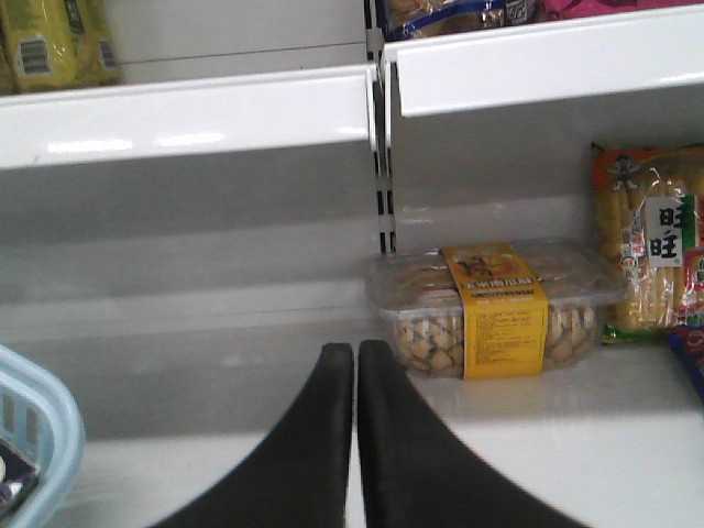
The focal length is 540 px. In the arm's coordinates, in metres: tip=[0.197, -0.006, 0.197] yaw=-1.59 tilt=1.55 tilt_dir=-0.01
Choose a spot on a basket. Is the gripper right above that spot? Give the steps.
Basket: at (40, 417)
Going straight down, the gripper lands: below the image
Gap right in the image ≈ -0.190 m
Gap up in the image ≈ 0.158 m
Image right, in the arm's axes = (cos(yaw), sin(yaw)) = (cos(-1.59), sin(-1.59)) = (-0.019, -1.000)
Image up, in the arm's axes = (-sin(yaw), cos(yaw)) = (1.000, -0.019)
Move = gap right × image right + gap up × image up = -0.190 × (-0.019, -1.000) + 0.158 × (1.000, -0.019) = (0.162, 0.187) m
Target = tip + move = (0.197, -0.006) + (0.162, 0.187) = (0.359, 0.181) m
Length of the move = √(0.162² + 0.187²) = 0.247 m
Lined up (within 0.02 m)? 0.247 ≥ 0.02, so no
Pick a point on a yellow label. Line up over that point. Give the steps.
Yellow label: at (504, 301)
Going straight down, the gripper lands: below the image
Gap right in the image ≈ 0.127 m
Gap up in the image ≈ 0.324 m
Image right, in the arm's axes = (cos(yaw), sin(yaw)) = (cos(-1.59), sin(-1.59)) = (-0.019, -1.000)
Image up, in the arm's axes = (-sin(yaw), cos(yaw)) = (1.000, -0.019)
Move = gap right × image right + gap up × image up = 0.127 × (-0.019, -1.000) + 0.324 × (1.000, -0.019) = (0.322, -0.133) m
Target = tip + move = (0.197, -0.006) + (0.322, -0.133) = (0.519, -0.139) m
Length of the move = √(0.322² + (-0.133)²) = 0.348 m
Lined up to begin with (within 0.02 m)? 0.348 ≥ 0.02, so no
